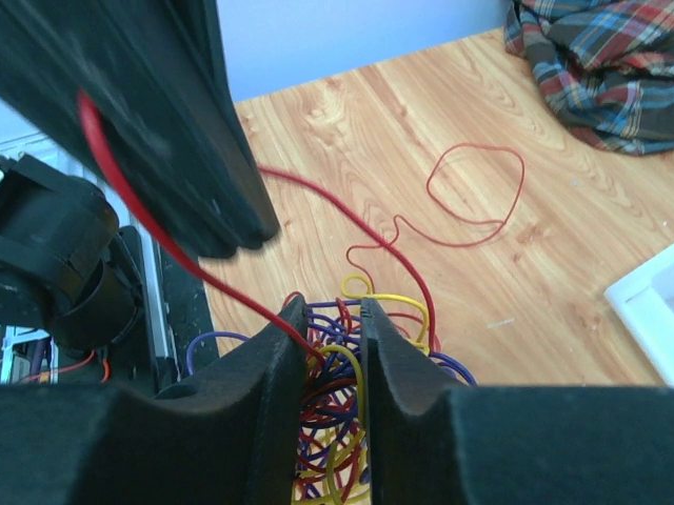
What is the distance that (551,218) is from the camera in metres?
0.402

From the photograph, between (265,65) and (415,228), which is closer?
(415,228)

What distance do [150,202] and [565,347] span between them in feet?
1.107

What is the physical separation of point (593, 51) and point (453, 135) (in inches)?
6.99

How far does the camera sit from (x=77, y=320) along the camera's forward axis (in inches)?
12.60

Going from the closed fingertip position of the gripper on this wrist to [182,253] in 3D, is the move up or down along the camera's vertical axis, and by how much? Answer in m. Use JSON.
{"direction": "up", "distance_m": 0.019}

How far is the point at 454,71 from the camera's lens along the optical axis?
554 millimetres

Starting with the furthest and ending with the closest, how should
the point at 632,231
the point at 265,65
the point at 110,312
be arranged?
the point at 265,65
the point at 632,231
the point at 110,312

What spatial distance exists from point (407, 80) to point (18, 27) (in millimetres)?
548

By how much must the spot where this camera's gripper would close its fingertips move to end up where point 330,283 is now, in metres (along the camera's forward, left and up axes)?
(0.237, 0.005, -0.008)

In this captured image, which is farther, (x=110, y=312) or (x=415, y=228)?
(x=415, y=228)

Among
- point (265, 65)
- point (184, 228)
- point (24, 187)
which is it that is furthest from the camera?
point (265, 65)

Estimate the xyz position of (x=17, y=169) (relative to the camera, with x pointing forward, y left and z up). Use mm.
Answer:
(268, 186, 48)

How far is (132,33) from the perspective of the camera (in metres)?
0.054

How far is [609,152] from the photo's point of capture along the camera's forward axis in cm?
44.4

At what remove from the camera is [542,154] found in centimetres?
45.3

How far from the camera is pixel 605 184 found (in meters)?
0.420

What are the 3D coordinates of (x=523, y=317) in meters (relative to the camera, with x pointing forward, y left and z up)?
(0.348, -0.146, -0.051)

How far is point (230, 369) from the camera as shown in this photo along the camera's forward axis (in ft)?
0.285

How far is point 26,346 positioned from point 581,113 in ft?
1.848

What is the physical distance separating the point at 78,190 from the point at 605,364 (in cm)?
37.6

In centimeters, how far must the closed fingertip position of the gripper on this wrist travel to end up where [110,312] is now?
25.4

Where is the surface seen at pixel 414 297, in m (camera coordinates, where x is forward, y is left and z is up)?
(0.368, -0.064, -0.036)

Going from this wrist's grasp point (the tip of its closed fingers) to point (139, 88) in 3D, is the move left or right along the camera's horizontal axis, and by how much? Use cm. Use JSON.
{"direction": "left", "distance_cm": 2.4}

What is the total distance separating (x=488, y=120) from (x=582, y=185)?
0.421 ft

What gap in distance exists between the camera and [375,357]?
0.309ft
